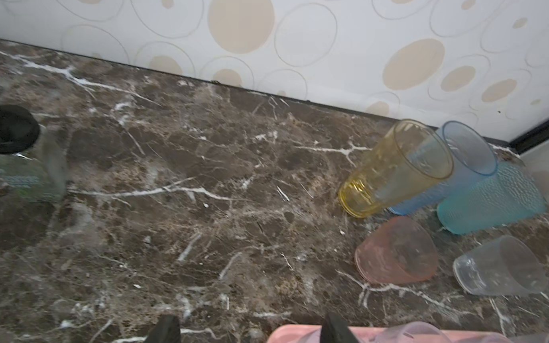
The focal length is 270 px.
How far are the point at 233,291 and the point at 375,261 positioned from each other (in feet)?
0.602

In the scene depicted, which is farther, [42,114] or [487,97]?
[487,97]

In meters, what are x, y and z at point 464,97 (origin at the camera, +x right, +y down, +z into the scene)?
(0.404, -0.148, 0.624)

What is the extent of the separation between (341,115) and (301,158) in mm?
152

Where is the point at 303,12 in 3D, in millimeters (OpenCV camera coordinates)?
(42, -231, 430)

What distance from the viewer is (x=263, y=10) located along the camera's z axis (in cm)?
41.9

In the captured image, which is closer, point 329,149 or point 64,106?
point 64,106

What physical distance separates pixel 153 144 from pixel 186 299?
0.667 ft

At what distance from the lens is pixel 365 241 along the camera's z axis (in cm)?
38.6

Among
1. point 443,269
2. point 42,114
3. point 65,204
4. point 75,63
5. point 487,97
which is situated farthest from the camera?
point 487,97

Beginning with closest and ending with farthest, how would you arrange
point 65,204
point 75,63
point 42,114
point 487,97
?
1. point 65,204
2. point 42,114
3. point 75,63
4. point 487,97

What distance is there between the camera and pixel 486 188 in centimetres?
42.9

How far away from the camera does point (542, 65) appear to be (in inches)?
22.50

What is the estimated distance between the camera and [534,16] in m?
0.487

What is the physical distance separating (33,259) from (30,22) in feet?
1.117

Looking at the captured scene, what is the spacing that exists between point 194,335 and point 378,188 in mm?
280

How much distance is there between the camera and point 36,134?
0.224 meters

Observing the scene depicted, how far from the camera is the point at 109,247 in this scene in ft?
0.944

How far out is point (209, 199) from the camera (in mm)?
361

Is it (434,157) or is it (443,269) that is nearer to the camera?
(434,157)

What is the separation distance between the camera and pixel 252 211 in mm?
376

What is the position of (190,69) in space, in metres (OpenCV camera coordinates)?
(-0.154, -0.172, 0.478)

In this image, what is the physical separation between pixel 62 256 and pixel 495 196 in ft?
1.866
